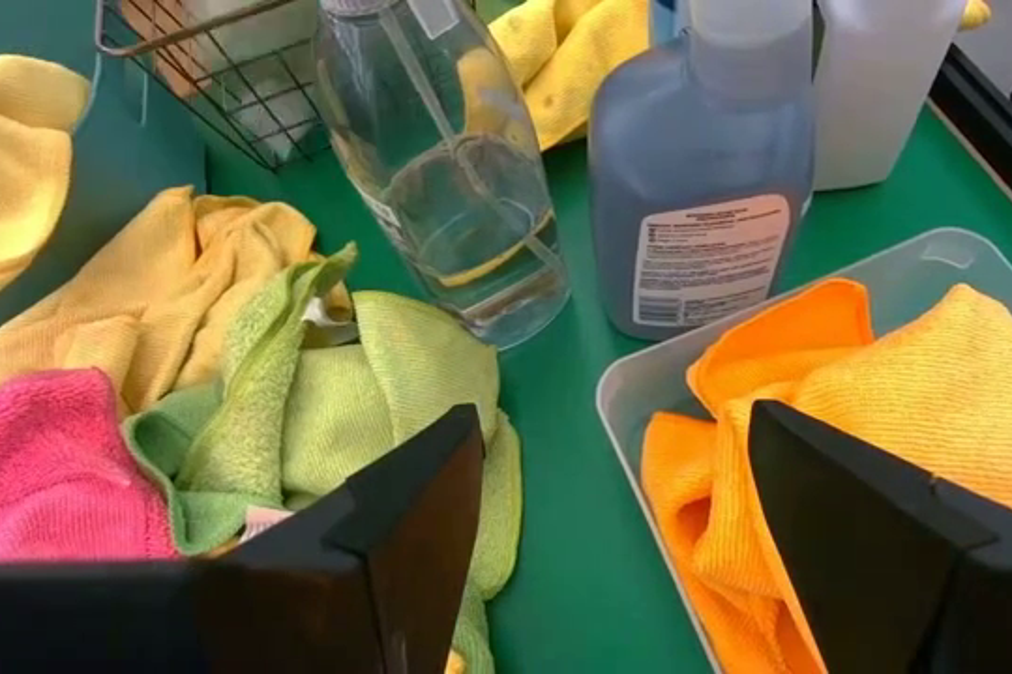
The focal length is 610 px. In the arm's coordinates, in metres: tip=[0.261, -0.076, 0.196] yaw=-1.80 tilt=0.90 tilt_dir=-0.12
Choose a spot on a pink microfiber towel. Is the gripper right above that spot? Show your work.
Pink microfiber towel: pixel (59, 498)
Going straight down, the gripper lands at: (637, 590)
Gap right in the picture ≈ -0.231 m
Gap up in the picture ≈ 0.027 m
Picture right, in the arm's axes = (cos(yaw), sin(yaw)) = (cos(-1.80), sin(-1.80)) = (-0.227, -0.974)
Picture up, in the arm's axes = (-sin(yaw), cos(yaw)) = (0.974, -0.227)
Move = gap right × picture right + gap up × picture up = -0.231 × (-0.227, -0.974) + 0.027 × (0.974, -0.227) = (0.079, 0.219) m
Target = tip + move = (0.261, -0.076) + (0.079, 0.219) = (0.340, 0.143) m
Distance to move = √(0.079² + 0.219²) = 0.233 m
Lined up (within 0.02 m)? 0.233 ≥ 0.02, so no
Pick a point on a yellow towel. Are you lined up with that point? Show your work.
Yellow towel: pixel (21, 96)
Going straight down, the gripper lands at: (637, 590)
Gap right in the picture ≈ -0.266 m
Gap up in the picture ≈ 0.197 m
Picture right, in the arm's axes = (cos(yaw), sin(yaw)) = (cos(-1.80), sin(-1.80)) = (-0.227, -0.974)
Picture up, in the arm's axes = (-sin(yaw), cos(yaw)) = (0.974, -0.227)
Move = gap right × picture right + gap up × picture up = -0.266 × (-0.227, -0.974) + 0.197 × (0.974, -0.227) = (0.252, 0.214) m
Target = tip + move = (0.261, -0.076) + (0.252, 0.214) = (0.513, 0.138) m
Distance to move = √(0.252² + 0.214²) = 0.331 m
Lined up (within 0.02 m)? 0.331 ≥ 0.02, so no
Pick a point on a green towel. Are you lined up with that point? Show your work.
Green towel: pixel (259, 440)
Going straight down, the gripper lands at: (637, 590)
Gap right in the picture ≈ -0.166 m
Gap up in the picture ≈ 0.059 m
Picture right, in the arm's axes = (cos(yaw), sin(yaw)) = (cos(-1.80), sin(-1.80)) = (-0.227, -0.974)
Picture up, in the arm's axes = (-sin(yaw), cos(yaw)) = (0.974, -0.227)
Move = gap right × picture right + gap up × picture up = -0.166 × (-0.227, -0.974) + 0.059 × (0.974, -0.227) = (0.095, 0.148) m
Target = tip + move = (0.261, -0.076) + (0.095, 0.148) = (0.356, 0.072) m
Distance to move = √(0.095² + 0.148²) = 0.176 m
Lined up (within 0.02 m)? 0.176 ≥ 0.02, so no
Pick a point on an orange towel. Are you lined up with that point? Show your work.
Orange towel: pixel (945, 392)
Going straight down, the gripper lands at: (637, 590)
Gap right in the picture ≈ 0.110 m
Gap up in the picture ≈ 0.047 m
Picture right, in the arm's axes = (cos(yaw), sin(yaw)) = (cos(-1.80), sin(-1.80)) = (-0.227, -0.974)
Picture up, in the arm's axes = (-sin(yaw), cos(yaw)) = (0.974, -0.227)
Move = gap right × picture right + gap up × picture up = 0.110 × (-0.227, -0.974) + 0.047 × (0.974, -0.227) = (0.021, -0.118) m
Target = tip + move = (0.261, -0.076) + (0.021, -0.118) = (0.282, -0.194) m
Distance to move = √(0.021² + (-0.118)²) = 0.120 m
Lined up (within 0.02 m)? 0.120 ≥ 0.02, so no
